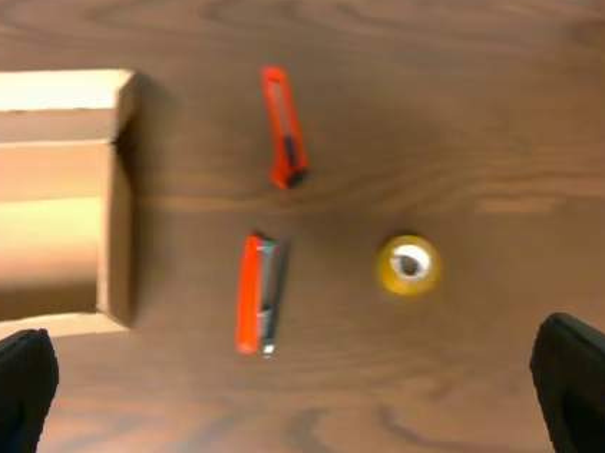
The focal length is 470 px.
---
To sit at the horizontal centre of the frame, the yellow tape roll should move left.
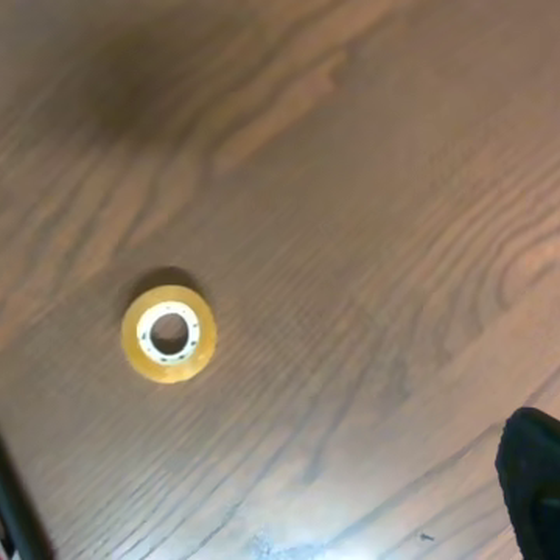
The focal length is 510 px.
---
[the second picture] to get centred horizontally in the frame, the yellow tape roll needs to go right.
